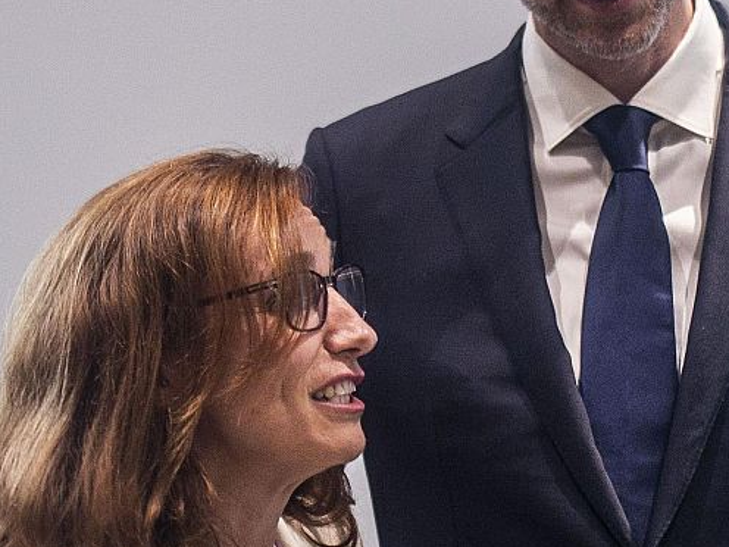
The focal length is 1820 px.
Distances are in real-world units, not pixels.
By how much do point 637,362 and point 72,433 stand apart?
0.50 meters

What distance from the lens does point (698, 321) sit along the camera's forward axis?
5.27 feet

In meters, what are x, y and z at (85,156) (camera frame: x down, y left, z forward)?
(-0.20, 0.46, 3.12)

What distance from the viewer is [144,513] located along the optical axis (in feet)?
4.98

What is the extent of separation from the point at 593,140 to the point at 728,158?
138 millimetres

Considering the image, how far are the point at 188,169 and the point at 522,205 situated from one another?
311 millimetres

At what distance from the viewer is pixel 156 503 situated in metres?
1.52

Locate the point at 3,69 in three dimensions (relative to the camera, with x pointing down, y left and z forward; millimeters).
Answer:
(-340, 599, 3143)

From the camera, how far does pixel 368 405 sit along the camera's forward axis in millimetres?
1755

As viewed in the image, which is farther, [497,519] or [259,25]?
[259,25]

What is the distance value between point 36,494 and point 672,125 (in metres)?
0.68

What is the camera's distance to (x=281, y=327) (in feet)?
5.24

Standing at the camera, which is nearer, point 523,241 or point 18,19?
point 523,241

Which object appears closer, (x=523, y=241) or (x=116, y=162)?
(x=523, y=241)

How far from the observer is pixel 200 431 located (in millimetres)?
1606

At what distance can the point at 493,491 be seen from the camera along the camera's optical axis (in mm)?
1640

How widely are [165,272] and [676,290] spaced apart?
1.55ft

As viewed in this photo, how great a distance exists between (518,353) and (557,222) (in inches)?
6.3

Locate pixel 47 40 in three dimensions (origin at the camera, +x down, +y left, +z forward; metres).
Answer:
(-0.39, 0.52, 3.13)

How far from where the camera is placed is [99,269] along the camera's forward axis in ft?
5.14

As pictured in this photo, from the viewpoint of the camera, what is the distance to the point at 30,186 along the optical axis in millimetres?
3140
